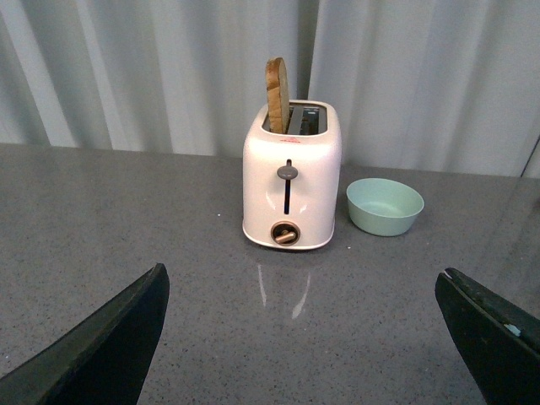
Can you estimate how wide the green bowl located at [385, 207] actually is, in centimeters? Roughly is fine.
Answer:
~11 cm
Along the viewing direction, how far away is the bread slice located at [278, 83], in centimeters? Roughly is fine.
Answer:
~43 cm
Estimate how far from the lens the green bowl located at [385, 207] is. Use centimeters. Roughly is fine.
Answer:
~59 cm
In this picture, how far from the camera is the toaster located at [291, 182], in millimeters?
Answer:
~404 mm
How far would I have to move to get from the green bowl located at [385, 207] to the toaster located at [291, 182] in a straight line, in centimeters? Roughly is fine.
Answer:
~25 cm
